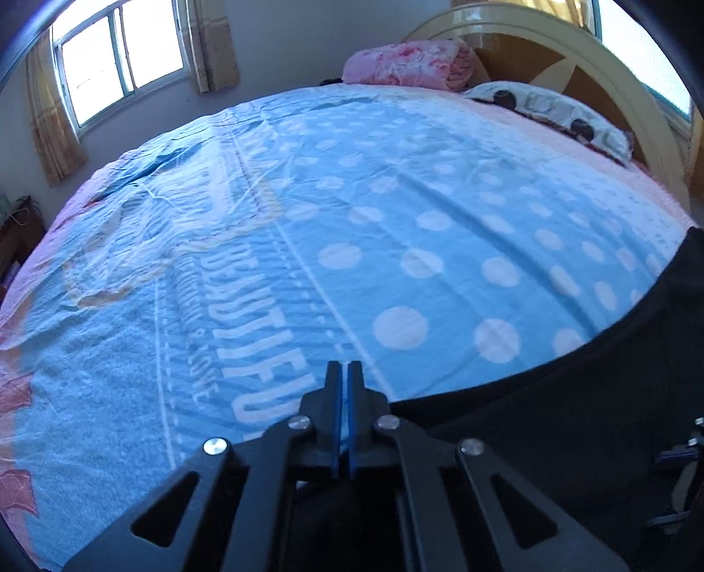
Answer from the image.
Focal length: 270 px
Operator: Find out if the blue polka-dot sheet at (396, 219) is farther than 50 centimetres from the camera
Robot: No
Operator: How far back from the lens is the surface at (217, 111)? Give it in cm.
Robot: ~143.1 centimetres
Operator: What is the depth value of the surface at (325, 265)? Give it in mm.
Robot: ~190 millimetres
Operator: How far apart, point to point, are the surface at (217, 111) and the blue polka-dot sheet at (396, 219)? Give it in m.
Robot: ~2.021 metres
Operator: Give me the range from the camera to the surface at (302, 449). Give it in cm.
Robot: ~6.9 centimetres
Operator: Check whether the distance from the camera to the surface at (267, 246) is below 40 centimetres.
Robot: Yes
